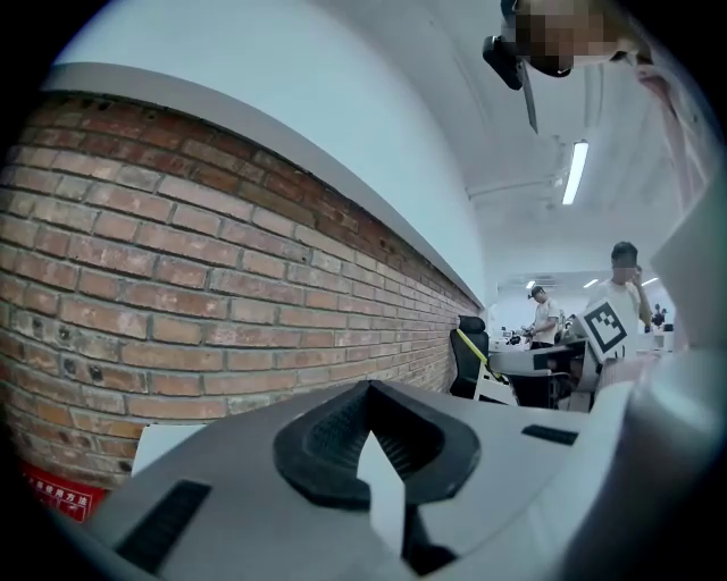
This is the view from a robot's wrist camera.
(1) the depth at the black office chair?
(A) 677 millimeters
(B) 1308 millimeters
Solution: (B) 1308 millimeters
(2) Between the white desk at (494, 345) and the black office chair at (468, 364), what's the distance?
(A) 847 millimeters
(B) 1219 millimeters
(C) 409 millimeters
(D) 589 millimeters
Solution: (B) 1219 millimeters
